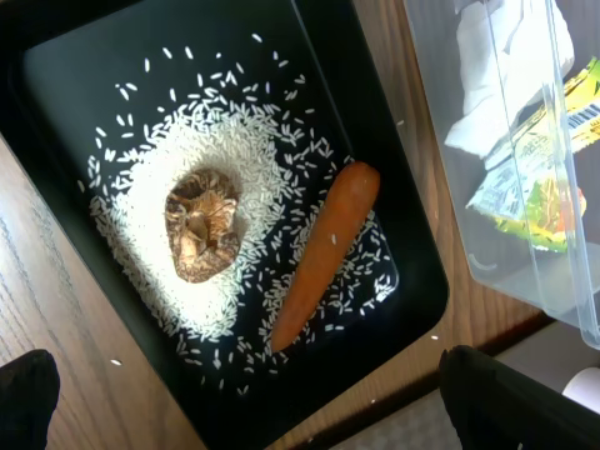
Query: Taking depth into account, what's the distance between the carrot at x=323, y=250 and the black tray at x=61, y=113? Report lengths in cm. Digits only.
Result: 16.9
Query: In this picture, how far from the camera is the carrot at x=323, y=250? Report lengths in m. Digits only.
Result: 0.255
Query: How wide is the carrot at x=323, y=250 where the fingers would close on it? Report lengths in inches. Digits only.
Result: 1.0
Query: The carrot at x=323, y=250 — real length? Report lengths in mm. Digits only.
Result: 132
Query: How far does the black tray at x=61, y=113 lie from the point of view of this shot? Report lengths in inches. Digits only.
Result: 8.5
